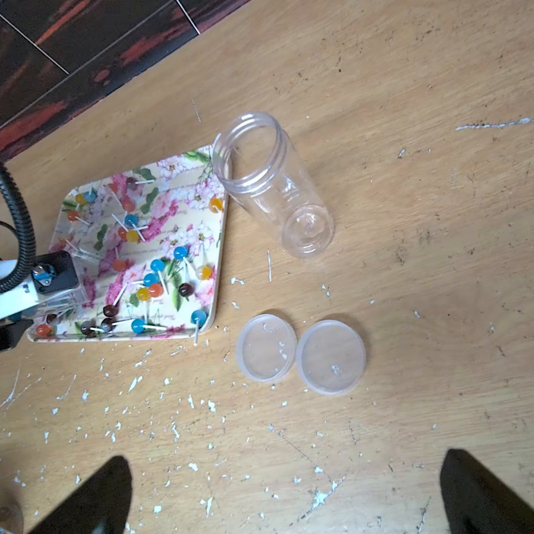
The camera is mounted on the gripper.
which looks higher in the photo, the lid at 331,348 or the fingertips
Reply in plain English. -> The lid at 331,348 is higher in the photo.
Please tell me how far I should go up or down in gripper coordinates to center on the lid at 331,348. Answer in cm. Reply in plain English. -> For the arm to point straight at the lid at 331,348, its up/down shift in the end effector's frame is 7.2 centimeters down.
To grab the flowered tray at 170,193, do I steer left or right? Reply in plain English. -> To reach the flowered tray, the hand has to go left.
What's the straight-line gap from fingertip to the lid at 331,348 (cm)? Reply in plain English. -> The straight-line distance between the gripper tips and the lid at 331,348 is 17.5 centimeters.
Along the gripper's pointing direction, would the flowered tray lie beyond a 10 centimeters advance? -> yes
